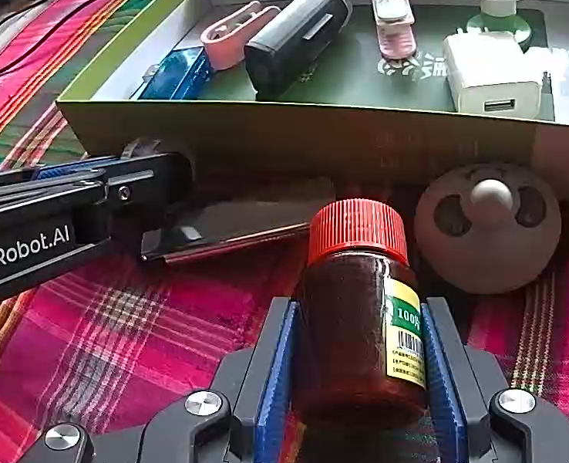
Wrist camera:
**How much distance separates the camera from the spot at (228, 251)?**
16.4 centimeters

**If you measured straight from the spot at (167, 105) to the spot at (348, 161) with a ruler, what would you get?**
7.2 centimeters

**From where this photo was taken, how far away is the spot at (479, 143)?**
13.6 centimeters

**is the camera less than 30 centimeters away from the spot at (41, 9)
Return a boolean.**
false

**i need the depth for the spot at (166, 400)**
14.2 centimeters

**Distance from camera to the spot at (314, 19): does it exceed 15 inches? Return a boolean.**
false

